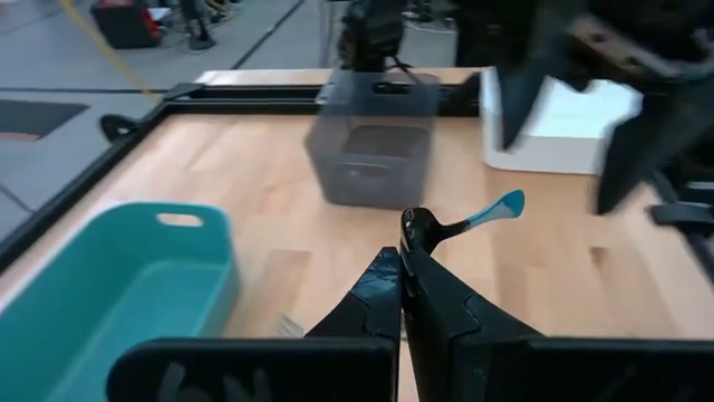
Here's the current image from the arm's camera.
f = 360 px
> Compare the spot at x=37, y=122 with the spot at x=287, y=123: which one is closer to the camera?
the spot at x=287, y=123
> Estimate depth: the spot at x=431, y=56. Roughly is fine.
2743 millimeters
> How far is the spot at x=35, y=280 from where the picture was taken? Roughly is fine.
298 millimeters
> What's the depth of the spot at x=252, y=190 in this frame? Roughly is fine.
479 millimeters
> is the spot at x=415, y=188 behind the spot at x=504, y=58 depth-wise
yes
